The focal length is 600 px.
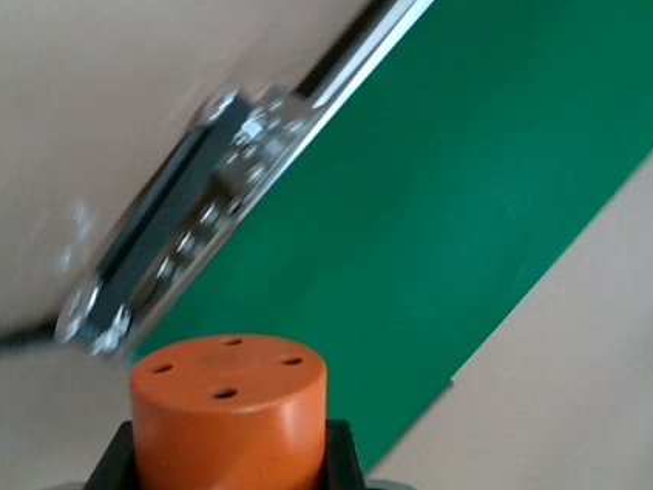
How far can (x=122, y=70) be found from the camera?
0.858 feet

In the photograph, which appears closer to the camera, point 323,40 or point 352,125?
point 352,125

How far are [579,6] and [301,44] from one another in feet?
0.403

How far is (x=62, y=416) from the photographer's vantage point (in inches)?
12.45

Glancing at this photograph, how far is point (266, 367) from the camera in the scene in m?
0.135

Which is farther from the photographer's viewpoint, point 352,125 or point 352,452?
point 352,125

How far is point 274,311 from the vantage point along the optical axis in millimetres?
260

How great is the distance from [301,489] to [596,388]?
422 mm

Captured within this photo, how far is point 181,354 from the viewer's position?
5.67 inches

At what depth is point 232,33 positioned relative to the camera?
27.5 centimetres

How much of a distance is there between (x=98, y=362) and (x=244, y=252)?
0.128 m

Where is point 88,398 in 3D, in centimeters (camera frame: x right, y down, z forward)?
(-13.0, 8.3, 31.8)

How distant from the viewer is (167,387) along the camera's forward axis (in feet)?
0.412

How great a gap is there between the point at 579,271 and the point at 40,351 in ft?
1.141

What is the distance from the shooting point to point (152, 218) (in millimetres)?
241

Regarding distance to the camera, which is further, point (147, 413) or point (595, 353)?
point (595, 353)

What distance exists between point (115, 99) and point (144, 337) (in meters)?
0.110

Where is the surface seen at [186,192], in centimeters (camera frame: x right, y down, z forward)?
(-5.9, -2.2, 24.5)

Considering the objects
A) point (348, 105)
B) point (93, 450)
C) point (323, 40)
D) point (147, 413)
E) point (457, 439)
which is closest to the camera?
point (147, 413)

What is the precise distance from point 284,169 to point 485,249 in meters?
0.110

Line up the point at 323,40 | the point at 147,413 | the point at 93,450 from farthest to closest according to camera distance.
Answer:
the point at 93,450, the point at 323,40, the point at 147,413

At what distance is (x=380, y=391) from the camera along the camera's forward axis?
0.985 ft

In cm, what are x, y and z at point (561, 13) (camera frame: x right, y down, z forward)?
(9.8, -9.7, 25.6)
